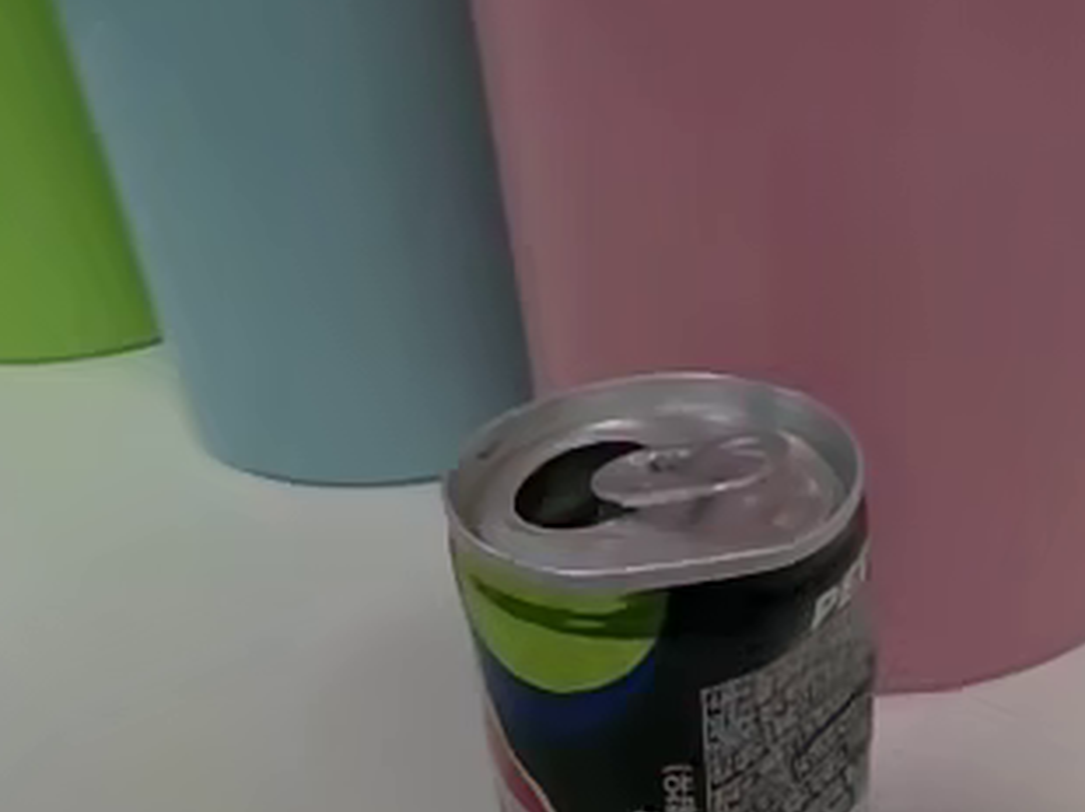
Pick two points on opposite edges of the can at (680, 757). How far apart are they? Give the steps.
Actual span ≈ 4.9 cm
Endpoints: (499, 780), (870, 733)
Span in the image = √((870 - 499)² + (780 - 733)²) = 374 px
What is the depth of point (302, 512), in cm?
37.9
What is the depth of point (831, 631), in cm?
16.6
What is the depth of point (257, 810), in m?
0.277
